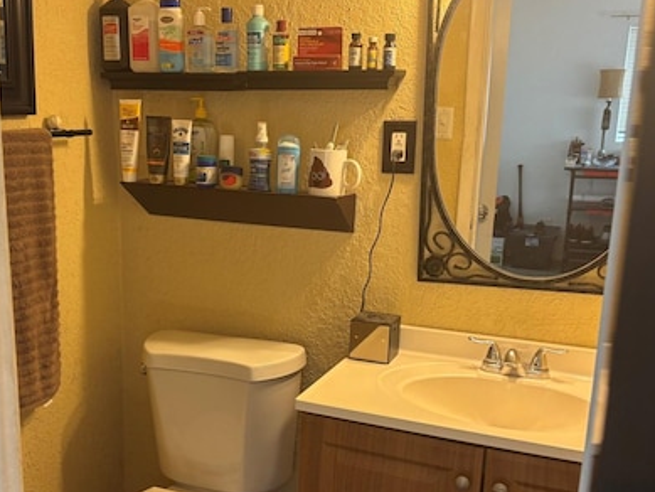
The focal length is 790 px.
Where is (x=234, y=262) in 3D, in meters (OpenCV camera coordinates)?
(-0.26, 0.05, 2.21)

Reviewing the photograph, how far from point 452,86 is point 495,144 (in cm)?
17

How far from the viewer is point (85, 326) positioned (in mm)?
2185

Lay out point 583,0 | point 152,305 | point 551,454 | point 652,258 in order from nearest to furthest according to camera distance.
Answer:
point 652,258 < point 551,454 < point 583,0 < point 152,305

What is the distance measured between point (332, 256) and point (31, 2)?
960 millimetres

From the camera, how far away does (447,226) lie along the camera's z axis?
2.00 meters

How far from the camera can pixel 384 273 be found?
2064 millimetres

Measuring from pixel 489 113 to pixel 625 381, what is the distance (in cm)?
152

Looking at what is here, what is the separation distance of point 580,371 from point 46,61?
1.48 meters

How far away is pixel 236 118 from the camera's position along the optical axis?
2142 mm

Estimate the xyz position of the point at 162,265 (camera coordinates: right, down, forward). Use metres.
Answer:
(-0.48, 0.06, 2.29)

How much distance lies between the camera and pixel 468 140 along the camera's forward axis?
1957 mm

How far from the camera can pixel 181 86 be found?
2112mm

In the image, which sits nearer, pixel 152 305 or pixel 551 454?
pixel 551 454

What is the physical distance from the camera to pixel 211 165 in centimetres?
207

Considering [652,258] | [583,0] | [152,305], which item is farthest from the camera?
[152,305]

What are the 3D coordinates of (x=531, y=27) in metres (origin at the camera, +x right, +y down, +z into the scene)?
(0.46, -0.49, 1.89)

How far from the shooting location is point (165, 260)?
89.8 inches

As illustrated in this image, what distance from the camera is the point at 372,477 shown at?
166 centimetres

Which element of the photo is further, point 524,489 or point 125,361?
point 125,361

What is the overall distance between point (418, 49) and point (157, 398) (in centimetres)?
110

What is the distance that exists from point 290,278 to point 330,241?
0.52ft

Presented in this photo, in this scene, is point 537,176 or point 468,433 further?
point 537,176
